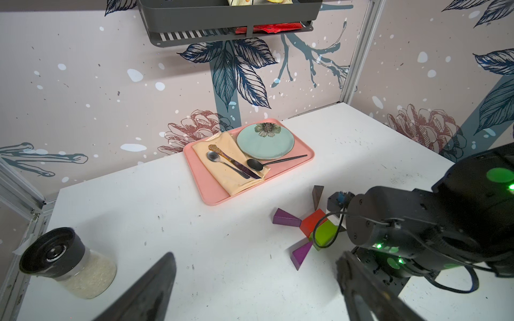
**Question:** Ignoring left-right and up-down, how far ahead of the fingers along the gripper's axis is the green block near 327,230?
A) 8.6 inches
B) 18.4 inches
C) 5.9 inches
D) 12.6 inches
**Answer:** A

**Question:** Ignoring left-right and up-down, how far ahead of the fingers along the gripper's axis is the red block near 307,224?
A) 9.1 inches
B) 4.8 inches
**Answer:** A

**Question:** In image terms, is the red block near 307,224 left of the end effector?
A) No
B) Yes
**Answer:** A

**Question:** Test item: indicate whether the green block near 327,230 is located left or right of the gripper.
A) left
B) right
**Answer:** B

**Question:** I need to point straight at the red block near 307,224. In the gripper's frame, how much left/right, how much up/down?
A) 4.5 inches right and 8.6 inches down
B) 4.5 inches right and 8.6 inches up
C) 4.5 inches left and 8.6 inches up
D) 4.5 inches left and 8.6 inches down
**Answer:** A

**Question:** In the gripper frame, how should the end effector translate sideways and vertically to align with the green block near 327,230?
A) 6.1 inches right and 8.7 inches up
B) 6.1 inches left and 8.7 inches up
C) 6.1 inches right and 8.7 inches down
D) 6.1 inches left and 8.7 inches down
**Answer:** C

